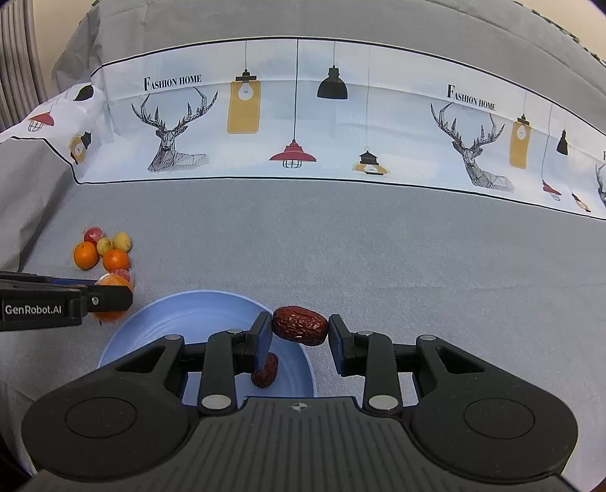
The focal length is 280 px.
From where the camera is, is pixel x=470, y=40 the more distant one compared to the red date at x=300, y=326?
Yes.
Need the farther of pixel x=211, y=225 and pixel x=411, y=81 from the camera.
pixel x=411, y=81
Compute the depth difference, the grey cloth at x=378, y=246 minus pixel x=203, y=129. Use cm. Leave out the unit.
-14.7
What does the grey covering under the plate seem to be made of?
It seems to be made of fabric.
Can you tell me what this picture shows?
A black gripper holds a wrinkled reddish-brown date near a blue plate with another date on it, while a second gripper labelled GenRobot.AI is by a group of small fruits on a grey cloth surface.
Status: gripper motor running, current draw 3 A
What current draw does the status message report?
3 A
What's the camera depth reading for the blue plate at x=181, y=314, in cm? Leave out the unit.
26.0
